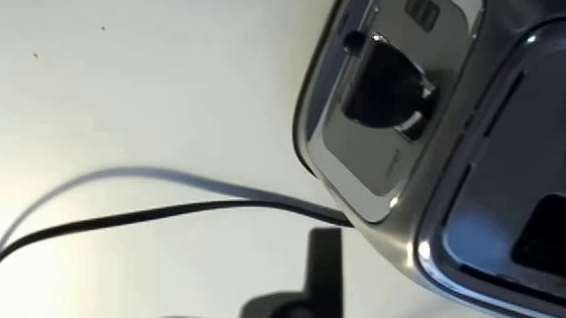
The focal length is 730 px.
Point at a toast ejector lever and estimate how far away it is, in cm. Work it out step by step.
Position in the image: (383, 87)
Opposite edges: (355, 76), (432, 105)
Size in the image = √((432 − 355)² + (105 − 76)²) = 82 px
Physical size ≈ 3.7 cm
Distance from the camera = focal length × physical size / size in the image = 730 × 3.7 / 82 = 32.9 cm
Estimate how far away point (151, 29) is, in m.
0.429
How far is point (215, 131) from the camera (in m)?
0.465
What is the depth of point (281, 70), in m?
0.456
